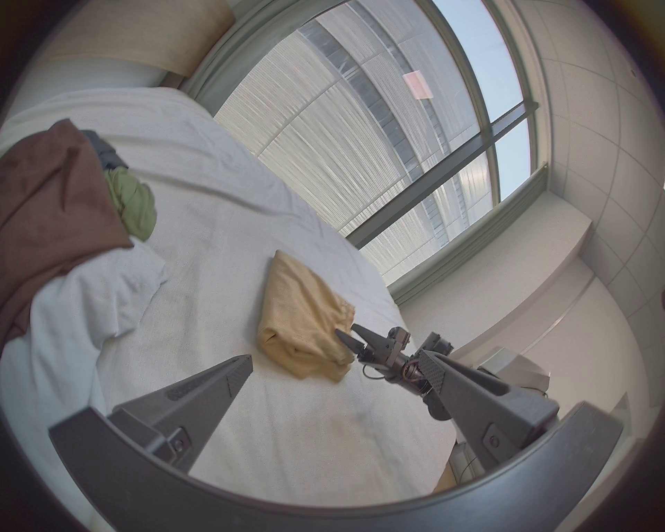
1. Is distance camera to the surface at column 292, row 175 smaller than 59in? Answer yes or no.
Yes.
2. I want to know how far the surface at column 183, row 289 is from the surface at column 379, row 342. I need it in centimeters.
33.1cm.
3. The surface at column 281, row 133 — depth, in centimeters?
89.7cm.
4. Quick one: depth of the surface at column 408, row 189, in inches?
52.7in.
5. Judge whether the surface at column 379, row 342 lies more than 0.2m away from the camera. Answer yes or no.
Yes.
